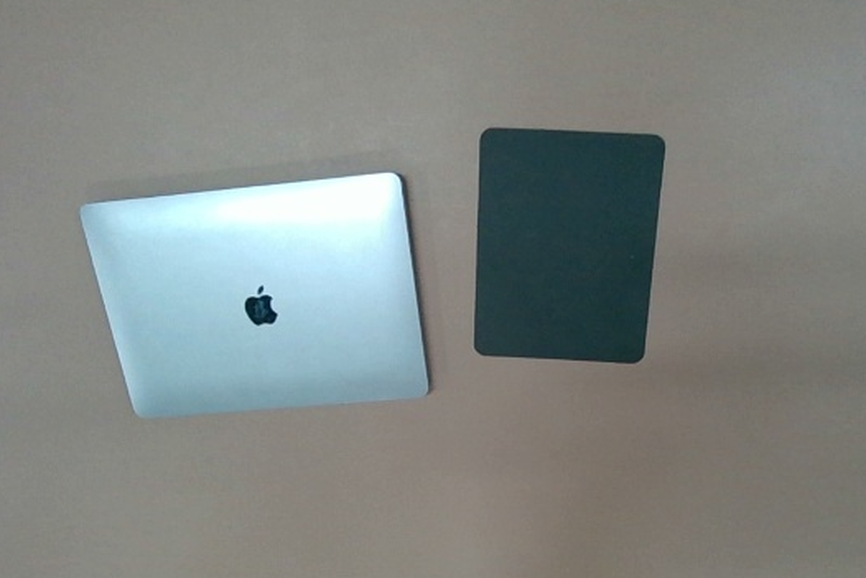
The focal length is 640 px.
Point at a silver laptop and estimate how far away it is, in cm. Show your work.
Position in the image: (252, 297)
Opposite edges: (109, 315), (414, 283)
Size in pixels = √((414 - 109)² + (315 - 283)²) = 307 px
Physical size ≈ 30.3 cm
Depth = focal length · physical size / size in pixels = 640 · 30.3 / 307 = 63.2 cm
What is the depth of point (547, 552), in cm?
68.6
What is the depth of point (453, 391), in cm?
63.7
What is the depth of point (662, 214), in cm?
58.2
